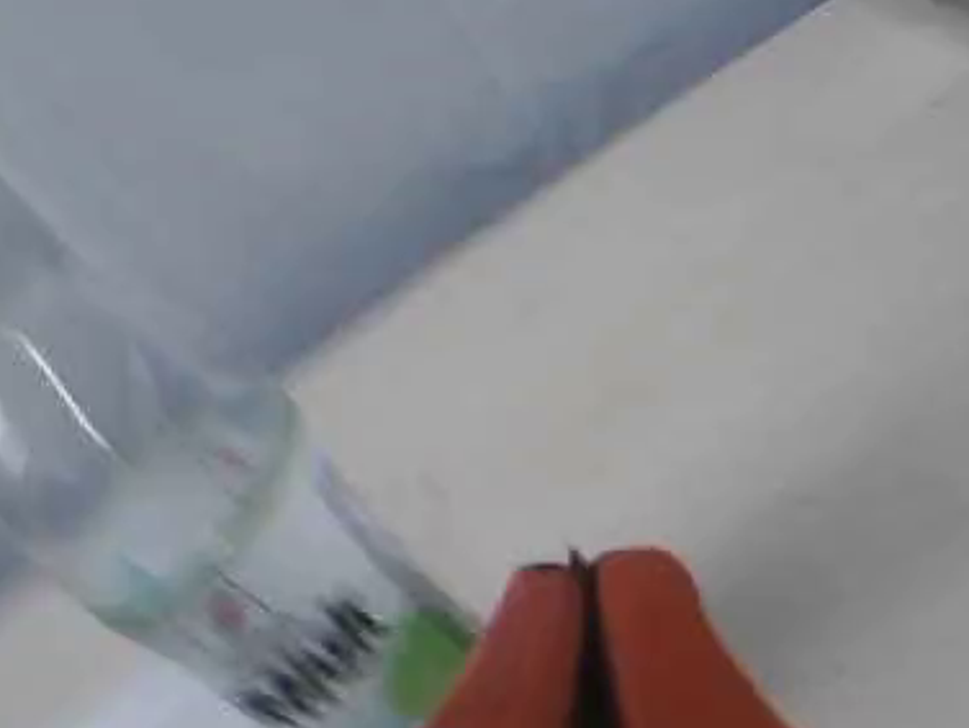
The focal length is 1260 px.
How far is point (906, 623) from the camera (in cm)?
35.7
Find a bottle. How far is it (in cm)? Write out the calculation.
Location: (173, 492)
Opposite edges: (64, 586), (221, 381)
Size in the image = sqrt((221 - 64)**2 + (586 - 381)**2) = 258 px
Real size ~ 6.0 cm
Distance = focal length * real size / size in the image = 1260 * 6.0 / 258 = 29.3 cm
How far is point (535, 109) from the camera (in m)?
0.763
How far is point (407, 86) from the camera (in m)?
0.736
